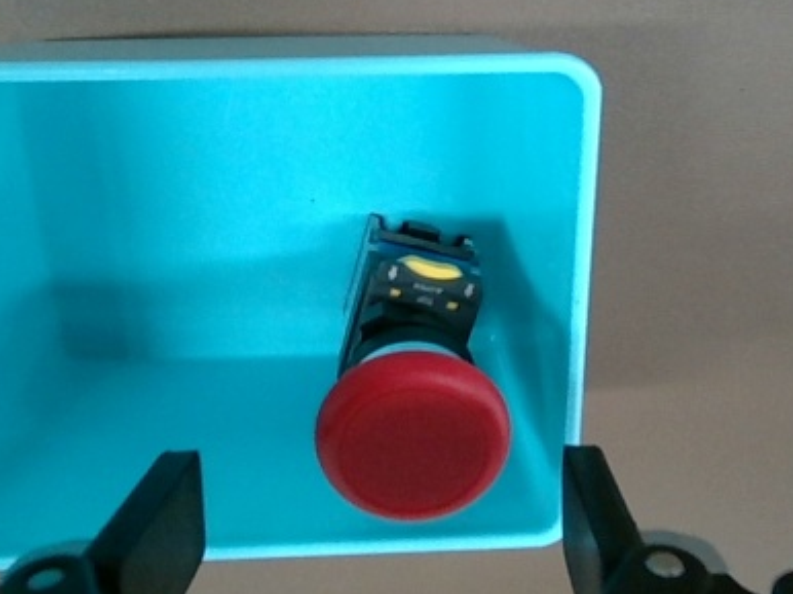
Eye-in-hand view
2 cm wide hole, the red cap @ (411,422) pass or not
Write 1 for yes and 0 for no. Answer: 0
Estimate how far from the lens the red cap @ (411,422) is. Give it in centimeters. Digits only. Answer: 15.0
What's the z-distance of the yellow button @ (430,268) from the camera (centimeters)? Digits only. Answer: 18.1
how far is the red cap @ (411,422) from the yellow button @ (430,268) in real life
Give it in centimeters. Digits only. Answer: 4.1
